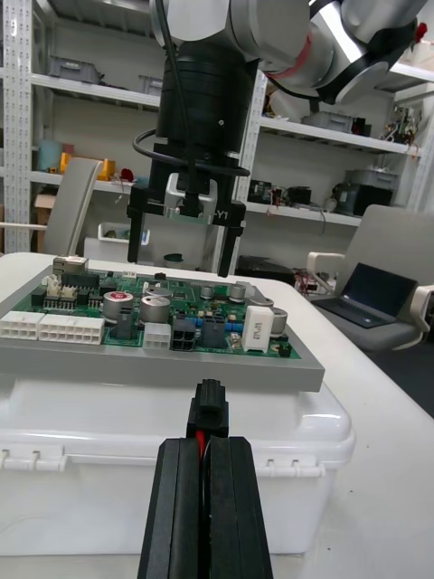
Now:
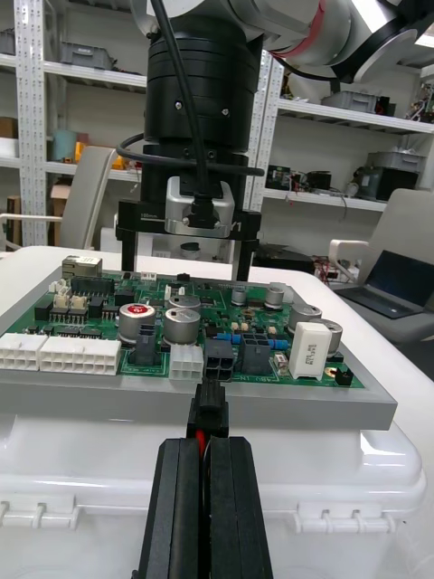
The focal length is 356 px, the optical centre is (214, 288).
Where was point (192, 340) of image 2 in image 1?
[163, 321]
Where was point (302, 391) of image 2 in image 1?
[249, 359]
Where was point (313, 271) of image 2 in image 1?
[293, 283]
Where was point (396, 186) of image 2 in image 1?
[371, 202]
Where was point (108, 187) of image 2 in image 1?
[93, 198]
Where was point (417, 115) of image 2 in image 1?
[391, 136]
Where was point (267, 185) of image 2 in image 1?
[249, 199]
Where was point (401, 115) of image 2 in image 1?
[377, 135]
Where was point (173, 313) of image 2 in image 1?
[148, 299]
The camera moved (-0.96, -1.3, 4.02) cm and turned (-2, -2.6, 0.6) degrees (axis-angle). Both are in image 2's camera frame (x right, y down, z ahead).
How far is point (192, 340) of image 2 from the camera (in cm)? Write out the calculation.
In image 1: (163, 321)
Lens distortion: small
With the camera's turn undone = (163, 321) rotated by (2, 2.6, -0.6) degrees = (180, 309)
Parallax in y = 309 − 340 = -31 px
Pixels from centre = 309 − 288 = 21 px
Depth = (focal length × move down − pixels from centre × move ahead) / parallax = (356 × (-1.3) − 21 × 4.02) / (-31) = (-462.8 − 84.42) / (-31) = -547.22 / (-31) = 17.7 cm
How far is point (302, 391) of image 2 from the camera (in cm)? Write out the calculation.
In image 1: (249, 359)
Lens distortion: small
With the camera's turn undone = (249, 359) rotated by (2, 2.6, -0.6) degrees = (266, 346)
Parallax in y = 346 − 391 = -45 px
Pixels from centre = 346 − 288 = 58 px
Depth = (focal length × move down − pixels from centre × move ahead) / parallax = (356 × (-1.3) − 58 × 4.02) / (-45) = (-462.8 − 233.16) / (-45) = -695.96 / (-45) = 15.5 cm
